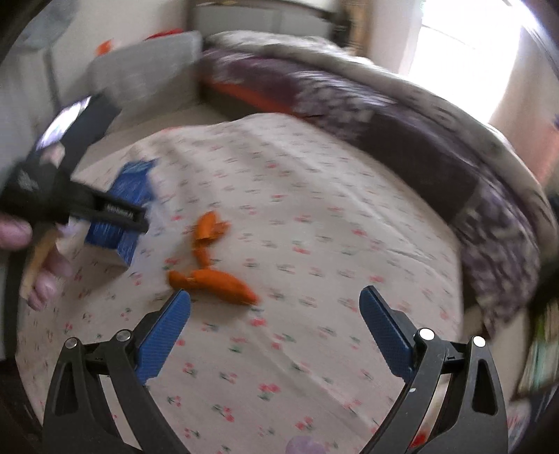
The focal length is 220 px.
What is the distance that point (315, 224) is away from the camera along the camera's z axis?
24.9 cm

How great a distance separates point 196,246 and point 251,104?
0.71 metres

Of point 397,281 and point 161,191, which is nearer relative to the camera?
point 397,281

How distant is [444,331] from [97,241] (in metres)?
0.38

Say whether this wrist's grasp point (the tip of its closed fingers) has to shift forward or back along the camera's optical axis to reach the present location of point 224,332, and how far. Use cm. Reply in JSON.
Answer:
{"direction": "forward", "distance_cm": 3.9}

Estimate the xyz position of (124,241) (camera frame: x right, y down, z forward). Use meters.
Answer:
(-0.152, 0.010, 0.180)

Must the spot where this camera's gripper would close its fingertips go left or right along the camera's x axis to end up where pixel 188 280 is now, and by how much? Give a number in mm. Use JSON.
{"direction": "left", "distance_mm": 76}

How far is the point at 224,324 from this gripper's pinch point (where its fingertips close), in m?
0.08

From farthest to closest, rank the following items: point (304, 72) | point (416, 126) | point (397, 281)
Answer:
point (304, 72), point (416, 126), point (397, 281)

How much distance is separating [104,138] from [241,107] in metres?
0.88

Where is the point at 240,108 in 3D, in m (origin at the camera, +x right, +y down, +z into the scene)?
(-0.151, -0.533, 0.815)

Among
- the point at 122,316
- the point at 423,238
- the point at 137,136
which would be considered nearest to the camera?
the point at 122,316

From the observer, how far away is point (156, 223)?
0.23 m

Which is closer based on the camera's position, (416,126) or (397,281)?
(397,281)

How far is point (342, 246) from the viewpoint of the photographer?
233 mm

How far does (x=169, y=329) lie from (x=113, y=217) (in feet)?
0.36

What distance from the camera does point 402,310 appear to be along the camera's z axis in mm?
188

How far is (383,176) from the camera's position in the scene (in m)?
0.33

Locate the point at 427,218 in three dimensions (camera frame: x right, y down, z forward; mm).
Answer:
(244, -20, 282)

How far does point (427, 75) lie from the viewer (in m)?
1.42

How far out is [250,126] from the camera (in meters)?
0.39

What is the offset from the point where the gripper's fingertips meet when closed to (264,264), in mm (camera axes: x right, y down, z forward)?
(-12, -3, 84)

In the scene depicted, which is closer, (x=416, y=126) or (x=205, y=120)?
(x=416, y=126)

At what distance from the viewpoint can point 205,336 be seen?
0.539 ft

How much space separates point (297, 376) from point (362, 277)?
0.12 m

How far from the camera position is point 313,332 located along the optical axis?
0.17 metres

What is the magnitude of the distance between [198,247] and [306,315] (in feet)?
0.40
